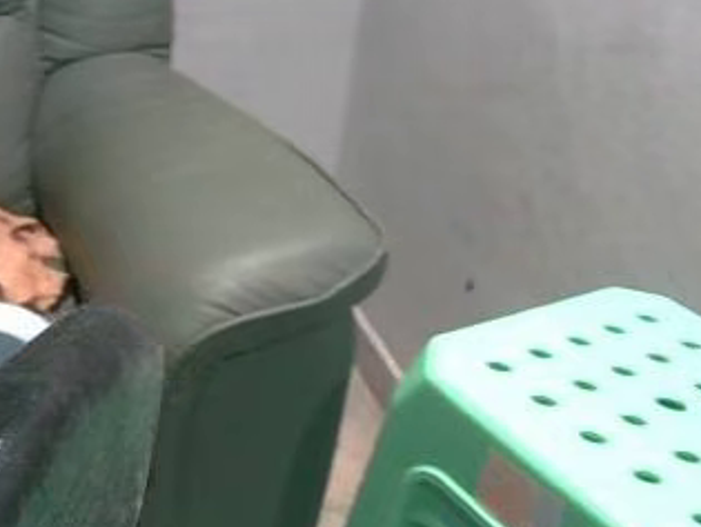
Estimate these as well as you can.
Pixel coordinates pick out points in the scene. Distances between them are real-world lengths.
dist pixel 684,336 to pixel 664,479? About 17.3 cm.
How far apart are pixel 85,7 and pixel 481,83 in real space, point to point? 48.6 cm or so.
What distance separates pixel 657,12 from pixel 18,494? roughly 89.2 cm
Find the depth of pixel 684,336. About 66.8 cm.
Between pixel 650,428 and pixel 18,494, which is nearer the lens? Pixel 18,494, it seems.
